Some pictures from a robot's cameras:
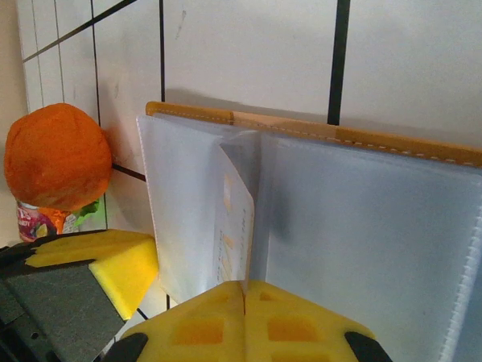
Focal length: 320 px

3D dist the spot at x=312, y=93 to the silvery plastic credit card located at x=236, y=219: 4.5 cm.
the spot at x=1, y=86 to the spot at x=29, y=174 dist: 43.4 cm.
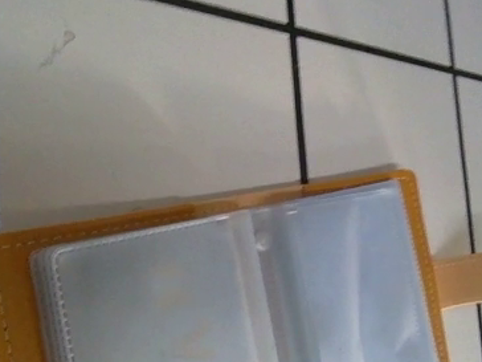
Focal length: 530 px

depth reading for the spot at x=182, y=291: 14.5 cm.
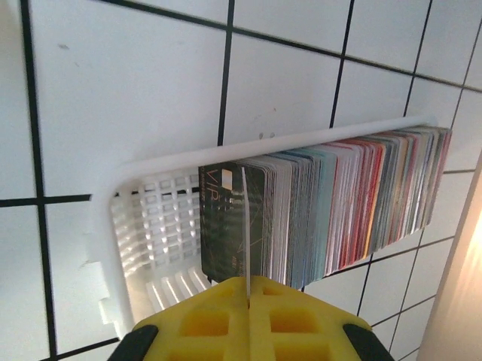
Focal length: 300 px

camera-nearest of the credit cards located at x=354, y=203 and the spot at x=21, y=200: The spot at x=21, y=200.
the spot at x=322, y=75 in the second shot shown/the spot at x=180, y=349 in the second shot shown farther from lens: The spot at x=322, y=75 in the second shot shown.
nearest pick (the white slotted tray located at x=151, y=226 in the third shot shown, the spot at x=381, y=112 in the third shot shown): The white slotted tray located at x=151, y=226 in the third shot shown.
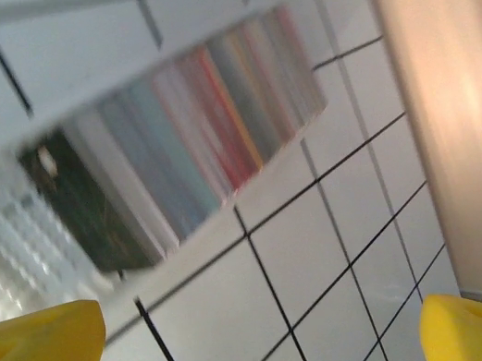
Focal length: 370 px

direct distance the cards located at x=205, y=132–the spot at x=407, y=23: 37.3 cm.
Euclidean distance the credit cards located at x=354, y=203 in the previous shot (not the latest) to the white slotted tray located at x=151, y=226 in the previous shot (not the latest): 12.9 cm.
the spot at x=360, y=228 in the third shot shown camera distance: 20.3 cm.
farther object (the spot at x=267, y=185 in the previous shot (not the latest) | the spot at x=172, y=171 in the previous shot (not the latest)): The spot at x=172, y=171 in the previous shot (not the latest).
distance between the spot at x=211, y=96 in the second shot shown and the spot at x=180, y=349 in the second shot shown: 7.9 cm.
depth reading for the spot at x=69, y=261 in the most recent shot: 21.6 cm.
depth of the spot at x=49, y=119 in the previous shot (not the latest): 14.2 cm.
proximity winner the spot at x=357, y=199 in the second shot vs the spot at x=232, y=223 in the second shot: The spot at x=232, y=223 in the second shot.
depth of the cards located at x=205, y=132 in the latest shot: 21.6 cm.
